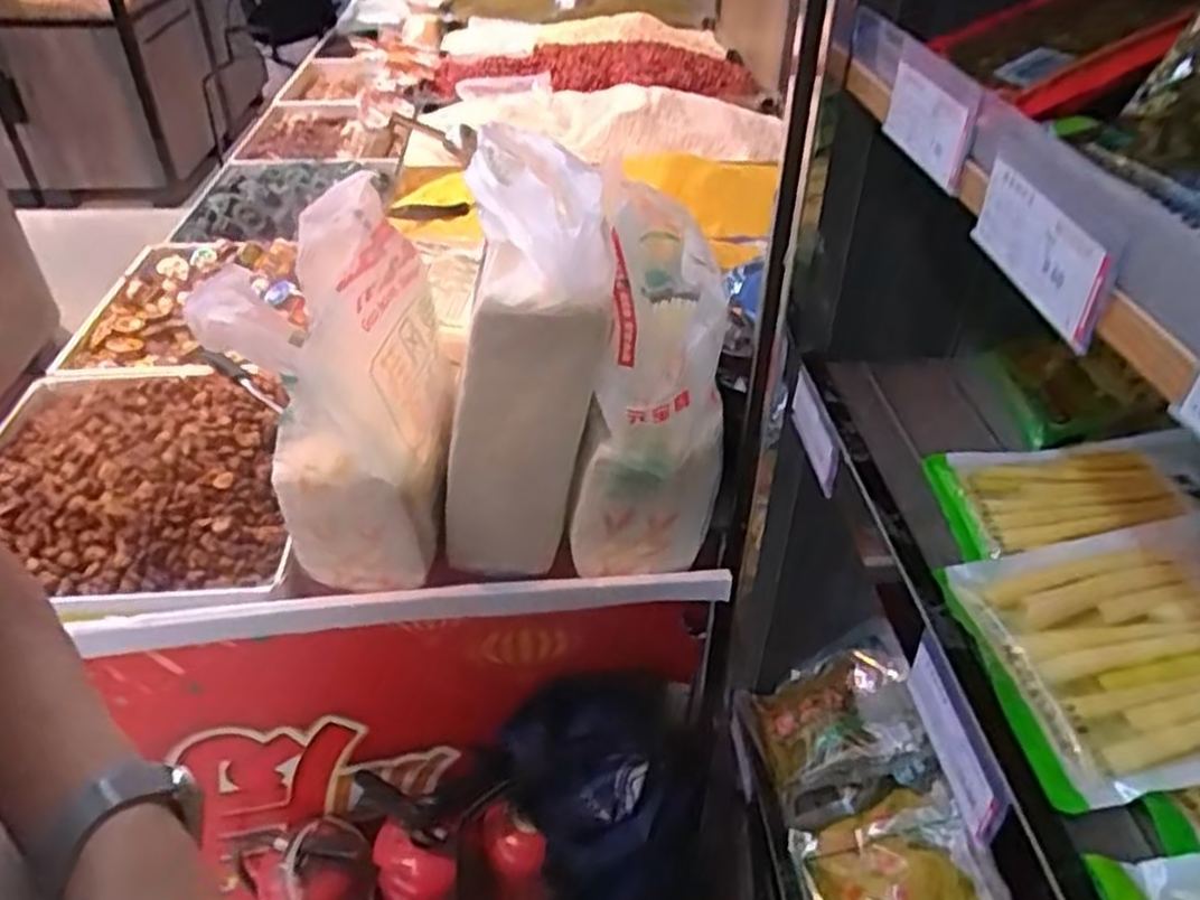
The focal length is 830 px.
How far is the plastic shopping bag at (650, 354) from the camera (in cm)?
87.6
